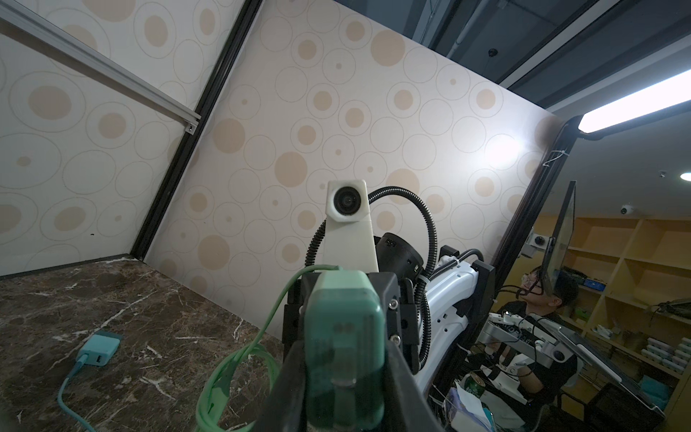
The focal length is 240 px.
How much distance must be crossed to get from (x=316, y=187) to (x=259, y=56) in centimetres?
42.6

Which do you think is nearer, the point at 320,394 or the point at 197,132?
the point at 320,394

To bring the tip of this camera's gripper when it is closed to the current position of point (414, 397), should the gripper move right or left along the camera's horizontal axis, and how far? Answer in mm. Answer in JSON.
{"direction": "right", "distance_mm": 19}

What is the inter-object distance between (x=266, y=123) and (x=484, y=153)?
684 mm

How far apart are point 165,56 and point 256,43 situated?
27.8 centimetres

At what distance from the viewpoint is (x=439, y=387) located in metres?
0.741

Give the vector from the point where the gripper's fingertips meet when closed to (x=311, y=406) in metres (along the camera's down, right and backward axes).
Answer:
(-0.004, -0.007, 0.031)

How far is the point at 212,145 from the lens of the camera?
77.1cm

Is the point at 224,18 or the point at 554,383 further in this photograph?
the point at 554,383

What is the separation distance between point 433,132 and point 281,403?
31.68 inches

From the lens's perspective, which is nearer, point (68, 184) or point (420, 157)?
point (68, 184)

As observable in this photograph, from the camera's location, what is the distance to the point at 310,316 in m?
0.081

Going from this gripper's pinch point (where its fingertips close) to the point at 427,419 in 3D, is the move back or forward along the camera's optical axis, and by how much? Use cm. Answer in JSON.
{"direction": "back", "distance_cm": 4.0}

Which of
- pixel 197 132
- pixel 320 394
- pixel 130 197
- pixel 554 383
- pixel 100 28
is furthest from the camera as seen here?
pixel 554 383

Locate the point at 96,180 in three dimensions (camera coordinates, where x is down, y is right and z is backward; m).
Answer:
(-0.079, -0.581, -0.571)

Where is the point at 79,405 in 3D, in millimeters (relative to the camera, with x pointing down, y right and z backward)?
(248, -368, -338)

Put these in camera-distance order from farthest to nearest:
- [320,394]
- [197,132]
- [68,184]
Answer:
1. [197,132]
2. [68,184]
3. [320,394]

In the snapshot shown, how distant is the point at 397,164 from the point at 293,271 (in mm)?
454

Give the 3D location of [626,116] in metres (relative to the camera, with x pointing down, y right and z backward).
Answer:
(-0.220, 0.675, -0.573)

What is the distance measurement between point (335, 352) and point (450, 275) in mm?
371

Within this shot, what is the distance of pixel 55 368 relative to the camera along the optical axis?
36.4 centimetres

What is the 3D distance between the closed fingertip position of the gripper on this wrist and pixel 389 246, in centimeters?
19.2

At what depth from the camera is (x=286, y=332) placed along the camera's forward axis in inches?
7.56

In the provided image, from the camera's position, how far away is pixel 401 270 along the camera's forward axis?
0.873ft

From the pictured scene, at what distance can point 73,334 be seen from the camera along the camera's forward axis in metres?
0.423

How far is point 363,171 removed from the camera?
29.94 inches

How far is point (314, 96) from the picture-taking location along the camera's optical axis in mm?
759
